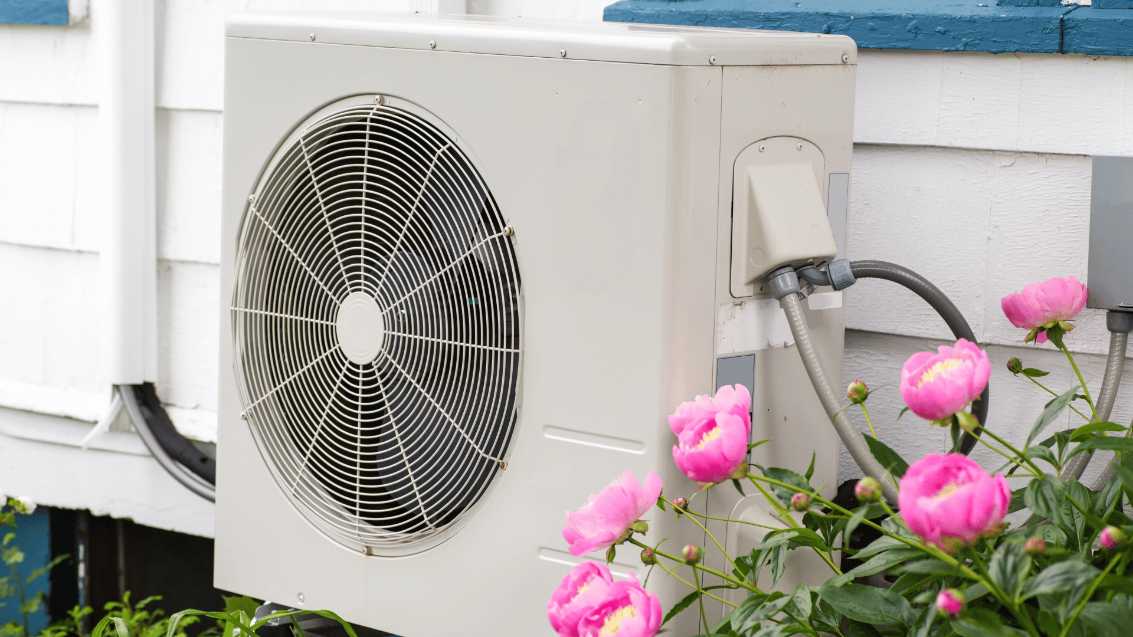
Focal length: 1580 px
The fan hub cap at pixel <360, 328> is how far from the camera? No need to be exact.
The estimated depth of the fan hub cap at pixel <360, 328> from the camera is 71 inches.

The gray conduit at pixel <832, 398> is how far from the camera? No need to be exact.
The estimated depth of the gray conduit at pixel <832, 398> from the camera is 67 inches.

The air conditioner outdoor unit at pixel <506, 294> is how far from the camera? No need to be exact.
The estimated depth of the air conditioner outdoor unit at pixel <506, 294> from the camera is 69 inches.

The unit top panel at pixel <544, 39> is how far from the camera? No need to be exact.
The estimated depth of the unit top panel at pixel <544, 39> from the camera is 66 inches.

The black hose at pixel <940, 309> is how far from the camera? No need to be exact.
The estimated depth of the black hose at pixel <940, 309> from the camera is 72 inches.

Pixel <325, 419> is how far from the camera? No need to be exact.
The estimated depth of pixel <325, 419> from the camera is 73 inches.

